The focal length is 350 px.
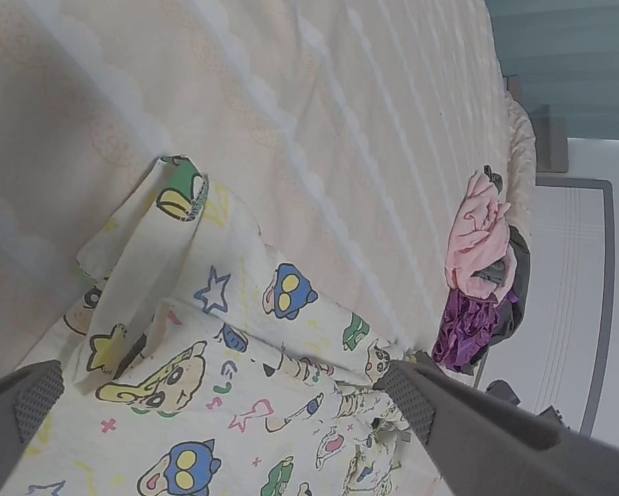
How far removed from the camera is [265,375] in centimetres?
18.7

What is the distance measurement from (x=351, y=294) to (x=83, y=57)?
0.282m

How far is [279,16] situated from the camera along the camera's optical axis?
20.1 centimetres

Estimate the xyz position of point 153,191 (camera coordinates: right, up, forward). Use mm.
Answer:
(-69, 25, 142)

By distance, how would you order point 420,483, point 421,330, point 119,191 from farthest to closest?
point 420,483
point 421,330
point 119,191

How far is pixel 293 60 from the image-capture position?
217mm

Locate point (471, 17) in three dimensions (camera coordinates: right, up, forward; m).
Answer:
(0.418, 0.526, 0.710)

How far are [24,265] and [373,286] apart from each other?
31.5 centimetres

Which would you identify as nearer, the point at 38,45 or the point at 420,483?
the point at 38,45

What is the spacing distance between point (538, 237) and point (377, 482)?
4.407ft

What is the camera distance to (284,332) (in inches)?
9.72

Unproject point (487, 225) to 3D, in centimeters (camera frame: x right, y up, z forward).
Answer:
(33.8, 3.5, 64.0)

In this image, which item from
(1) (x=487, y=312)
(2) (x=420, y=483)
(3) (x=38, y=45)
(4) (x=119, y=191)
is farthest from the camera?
(2) (x=420, y=483)

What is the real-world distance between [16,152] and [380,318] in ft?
1.220

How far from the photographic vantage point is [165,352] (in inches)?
4.64

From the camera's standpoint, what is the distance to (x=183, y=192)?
0.438ft

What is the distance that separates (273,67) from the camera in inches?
7.97

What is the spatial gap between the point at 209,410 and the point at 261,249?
0.292ft

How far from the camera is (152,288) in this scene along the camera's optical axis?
0.433ft

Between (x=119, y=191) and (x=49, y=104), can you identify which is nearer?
(x=49, y=104)

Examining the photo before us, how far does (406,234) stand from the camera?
0.423 metres

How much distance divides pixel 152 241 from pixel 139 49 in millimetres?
91

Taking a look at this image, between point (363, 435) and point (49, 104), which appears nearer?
point (49, 104)
